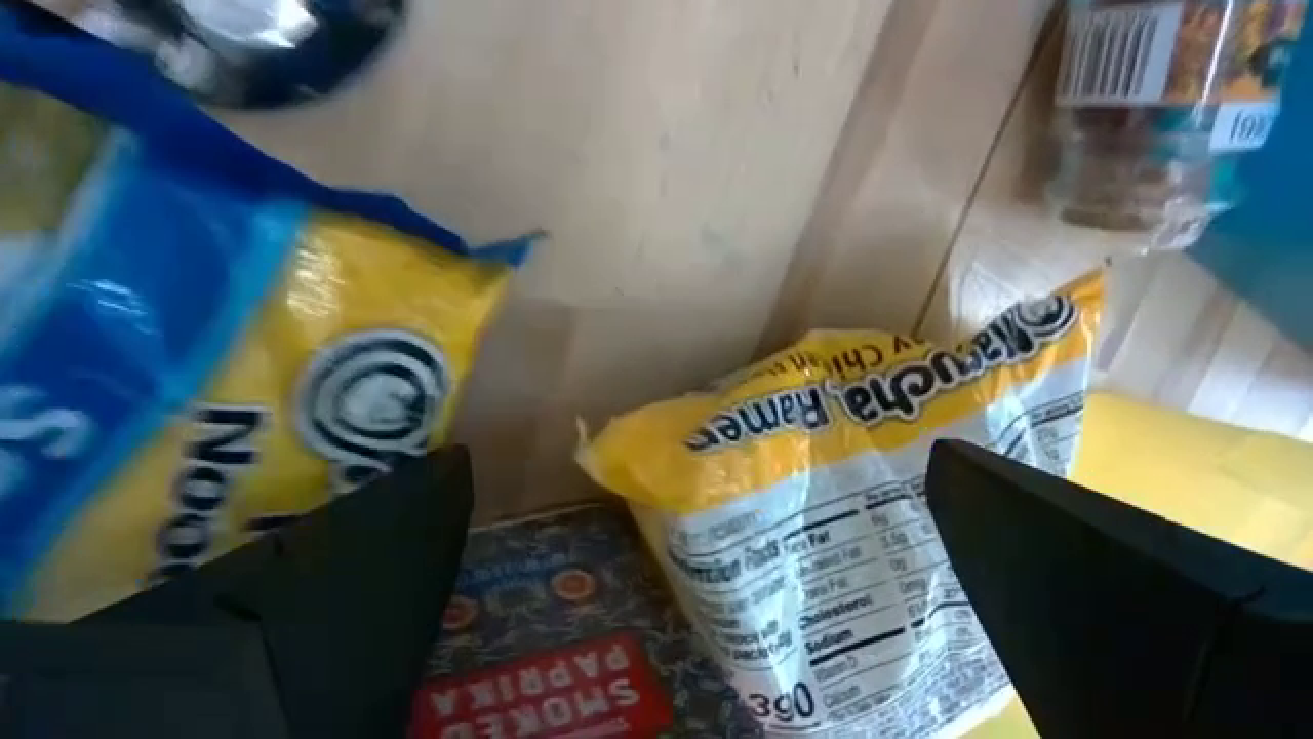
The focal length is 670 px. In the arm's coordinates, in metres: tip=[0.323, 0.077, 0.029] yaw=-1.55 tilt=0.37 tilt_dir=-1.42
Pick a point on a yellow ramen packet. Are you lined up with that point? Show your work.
Yellow ramen packet: at (764, 469)
Spot straight below the gripper: (718, 480)
Gap right in the picture: about 0.011 m
Gap up in the picture: about -0.002 m
Picture right, in the arm's axes = (cos(yaw), sin(yaw)) = (cos(-1.55), sin(-1.55)) = (0.021, -1.000)
Picture up, in the arm's axes = (-sin(yaw), cos(yaw)) = (1.000, 0.021)
Move = gap right * picture right + gap up * picture up = 0.011 * (0.021, -1.000) + (-0.002) * (1.000, 0.021) = (-0.002, -0.011) m
New position = tip + move = (0.323, 0.077) + (-0.002, -0.011) = (0.321, 0.066) m
Length of the move = sqrt((-0.002)^2 + (-0.011)^2) = 0.011 m
Lined up (within 0.02 m)? 0.011 < 0.02, so yes
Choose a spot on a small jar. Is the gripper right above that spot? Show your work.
Small jar: at (1174, 64)
Spot straight below the gripper: (718, 480)
Gap right in the picture: about 0.109 m
Gap up in the picture: about 0.069 m
Picture right, in the arm's axes = (cos(yaw), sin(yaw)) = (cos(-1.55), sin(-1.55)) = (0.021, -1.000)
Picture up, in the arm's axes = (-sin(yaw), cos(yaw)) = (1.000, 0.021)
Move = gap right * picture right + gap up * picture up = 0.109 * (0.021, -1.000) + 0.069 * (1.000, 0.021) = (0.071, -0.108) m
New position = tip + move = (0.323, 0.077) + (0.071, -0.108) = (0.394, -0.031) m
Length of the move = sqrt(0.071^2 + (-0.108)^2) = 0.129 m
Lined up (within 0.02 m)? 0.129 >= 0.02, so no
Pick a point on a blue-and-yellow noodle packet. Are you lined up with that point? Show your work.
Blue-and-yellow noodle packet: at (243, 308)
Spot straight below the gripper: (718, 480)
Gap right in the picture: about -0.064 m
Gap up in the picture: about 0.032 m
Picture right, in the arm's axes = (cos(yaw), sin(yaw)) = (cos(-1.55), sin(-1.55)) = (0.021, -1.000)
Picture up, in the arm's axes = (-sin(yaw), cos(yaw)) = (1.000, 0.021)
Move = gap right * picture right + gap up * picture up = -0.064 * (0.021, -1.000) + 0.032 * (1.000, 0.021) = (0.031, 0.065) m
New position = tip + move = (0.323, 0.077) + (0.031, 0.065) = (0.354, 0.142) m
Length of the move = sqrt(0.031^2 + 0.065^2) = 0.072 m
Lined up (within 0.02 m)? 0.072 >= 0.02, so no
